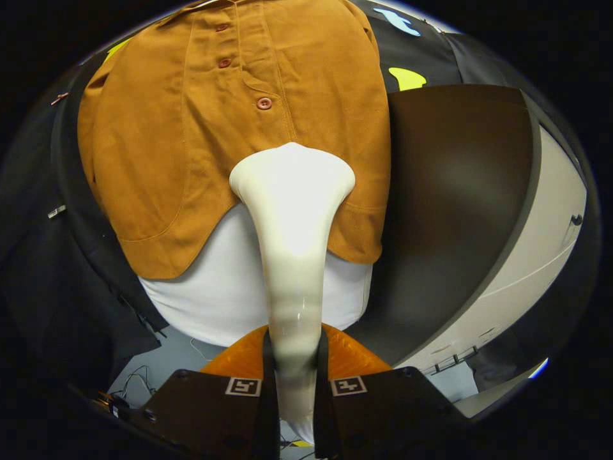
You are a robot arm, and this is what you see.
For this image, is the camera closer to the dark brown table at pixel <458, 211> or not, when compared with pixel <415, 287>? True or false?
true

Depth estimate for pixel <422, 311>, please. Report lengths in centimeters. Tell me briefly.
Its depth is about 17.7 cm.

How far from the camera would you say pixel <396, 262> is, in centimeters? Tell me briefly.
Its depth is about 22.7 cm.

